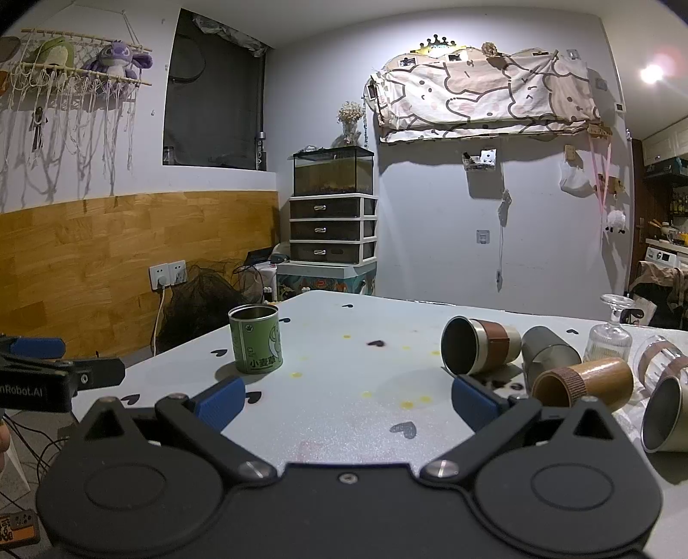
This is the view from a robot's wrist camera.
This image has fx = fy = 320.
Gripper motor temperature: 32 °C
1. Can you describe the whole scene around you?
I'm facing a white table marked with small dark hearts, with a green can on the left and a group of cups and clear glasses on the right, most of them lying on their sides. Behind it, a drawer unit with a glass tank on top stands in the corner, and a patterned cloth covers something mounted on the wall. Plush toys hang on a rack at the upper left, and part of a kitchen shows at the far right.
2. Depth to the spot at (326,96), please.
Around 1329 mm.
3. What's the camera depth reading for the brown wooden cup at (584,383)?
Around 245 mm.
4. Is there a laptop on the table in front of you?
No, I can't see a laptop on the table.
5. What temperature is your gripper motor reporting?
32 °C
6. i need the depth for the grey cup at (545,351)
Around 321 mm.
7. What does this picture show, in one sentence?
It shows a white table in a room with a green can standing on it and several cups and glasses grouped on the right, seen past a dark gripper.
